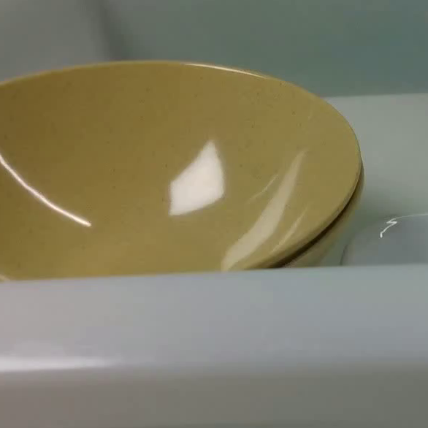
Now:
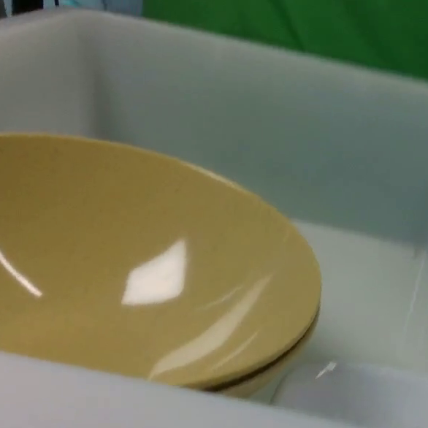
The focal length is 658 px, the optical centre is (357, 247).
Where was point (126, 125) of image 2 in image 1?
[142, 43]
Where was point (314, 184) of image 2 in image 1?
[344, 52]
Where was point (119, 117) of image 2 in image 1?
[133, 36]
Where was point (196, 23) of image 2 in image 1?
out of view
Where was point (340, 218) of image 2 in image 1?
[380, 80]
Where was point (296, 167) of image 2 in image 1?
[321, 39]
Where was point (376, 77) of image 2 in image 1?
out of view
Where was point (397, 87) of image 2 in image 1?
out of view
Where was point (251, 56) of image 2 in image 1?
out of view
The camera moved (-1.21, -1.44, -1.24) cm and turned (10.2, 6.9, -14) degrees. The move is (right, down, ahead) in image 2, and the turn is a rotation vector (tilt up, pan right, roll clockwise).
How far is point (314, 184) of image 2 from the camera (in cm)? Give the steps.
Same point in image 1: (344, 52)
Lens distortion: small
Without the rotation = (344, 52) rotated by (-10.2, -6.9, 14) degrees = (299, 166)
Parallax in y = 166 - 184 = -18 px
Pixels from centre = 166 - 247 = -81 px
Depth = (focal length * move down - pixels from centre * move ahead) / parallax = (658 * (-1.44) - (-81) * (-1.24)) / (-18) = (-947.52 - 100.44) / (-18) = -1047.96 / (-18) = 58.2 cm
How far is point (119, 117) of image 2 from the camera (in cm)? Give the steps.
Same point in image 1: (133, 36)
Lens distortion: small
Without the rotation = (133, 36) rotated by (-10.2, -6.9, 14) degrees = (99, 96)
Parallax in y = 96 - 117 = -21 px
Pixels from centre = 96 - 247 = -151 px
Depth = (focal length * move down - pixels from centre * move ahead) / parallax = (658 * (-1.44) - (-151) * (-1.24)) / (-21) = (-947.52 - 187.24) / (-21) = -1134.76 / (-21) = 54.0 cm
